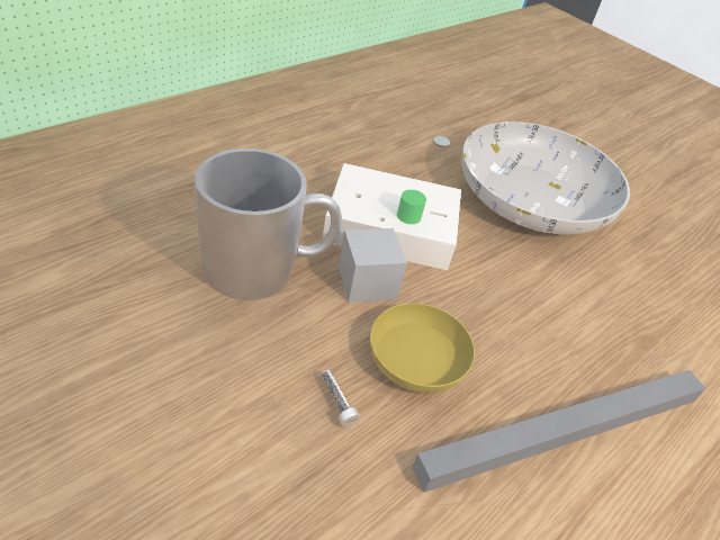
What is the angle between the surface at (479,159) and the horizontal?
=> 36°
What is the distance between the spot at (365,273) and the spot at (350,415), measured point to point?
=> 0.130 m
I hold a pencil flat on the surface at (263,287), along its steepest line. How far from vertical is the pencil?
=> 6°
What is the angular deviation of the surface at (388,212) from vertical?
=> 89°
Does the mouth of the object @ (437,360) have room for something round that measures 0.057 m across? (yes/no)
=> Yes
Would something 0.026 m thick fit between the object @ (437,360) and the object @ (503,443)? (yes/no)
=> Yes
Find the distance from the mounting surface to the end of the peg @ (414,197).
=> 0.023 m
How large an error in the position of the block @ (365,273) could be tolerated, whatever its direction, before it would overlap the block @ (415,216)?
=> 0.012 m
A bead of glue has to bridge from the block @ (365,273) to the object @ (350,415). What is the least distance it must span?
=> 0.084 m
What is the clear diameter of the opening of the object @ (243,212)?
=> 0.079 m
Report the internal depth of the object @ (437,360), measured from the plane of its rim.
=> 0.017 m
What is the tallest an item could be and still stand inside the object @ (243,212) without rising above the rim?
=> 0.097 m
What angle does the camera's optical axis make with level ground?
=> 43°
